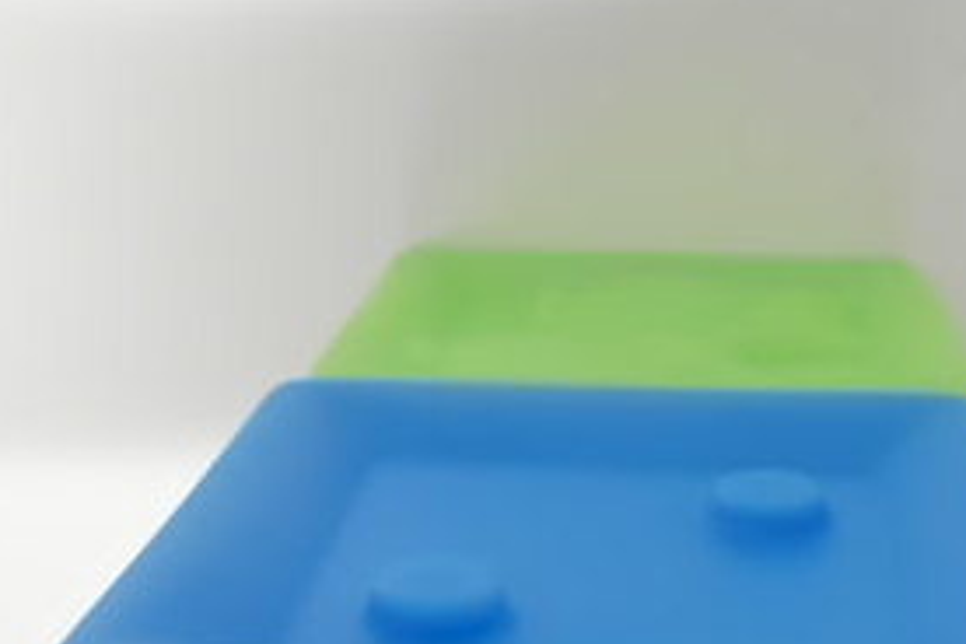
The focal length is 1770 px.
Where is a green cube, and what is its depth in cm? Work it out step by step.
Position in the image: (523, 316)
Endpoints: (361, 308), (959, 333)
Size in pixels = sqrt((959 - 361)^2 + (333 - 308)^2) = 599 px
Physical size: about 5.9 cm
Distance = focal length * physical size / size in pixels = 1770 * 5.9 / 599 = 17.4 cm
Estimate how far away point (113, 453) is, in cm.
19.3
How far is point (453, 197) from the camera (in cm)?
18.4
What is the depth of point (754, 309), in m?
0.166
